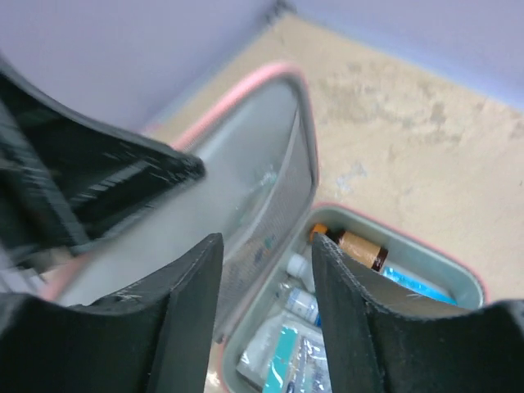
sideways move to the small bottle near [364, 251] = right 12.4 cm
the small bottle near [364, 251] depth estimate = 41.0 cm
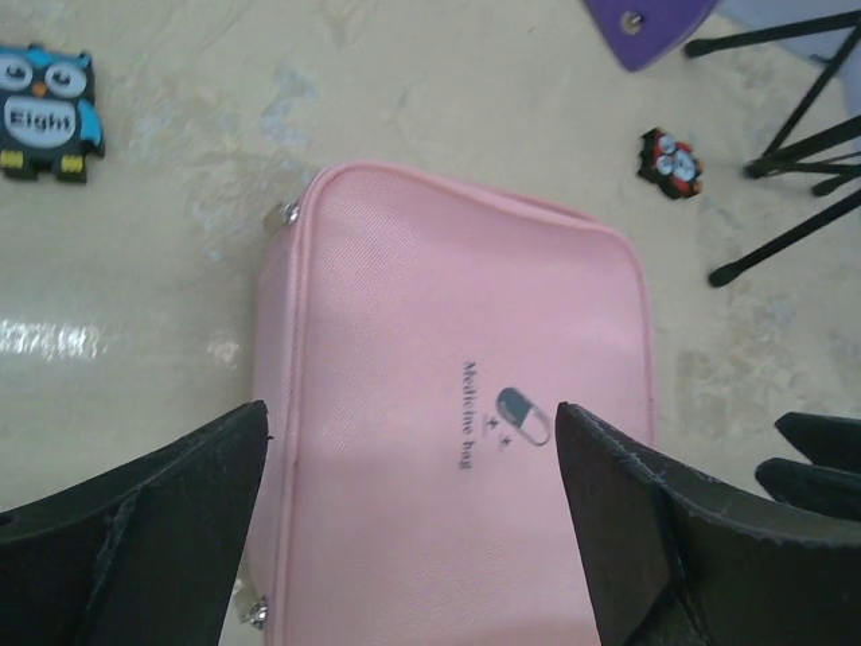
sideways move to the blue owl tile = left 19.1 cm
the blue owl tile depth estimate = 26.8 cm
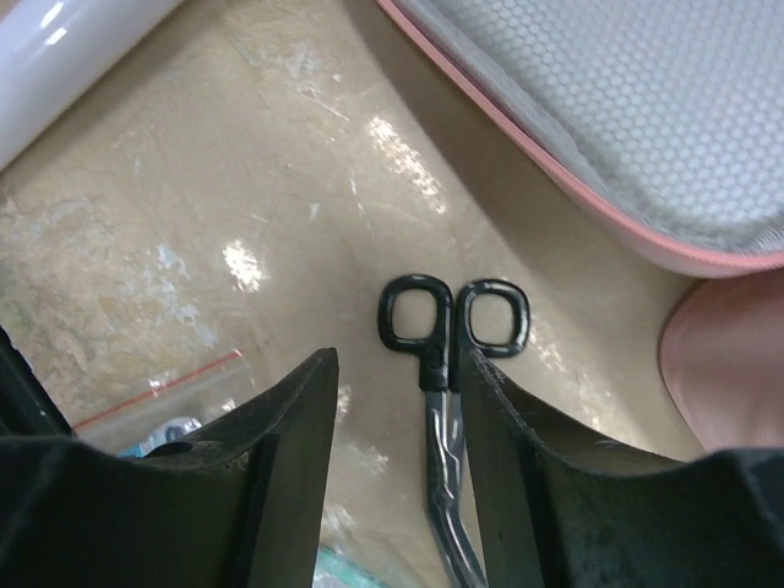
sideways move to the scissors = right 1.6 cm
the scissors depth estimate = 20.1 cm
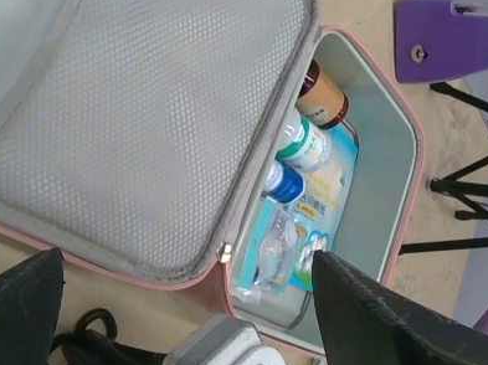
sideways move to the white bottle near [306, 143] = right 9.2 cm
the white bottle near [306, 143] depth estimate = 42.7 cm
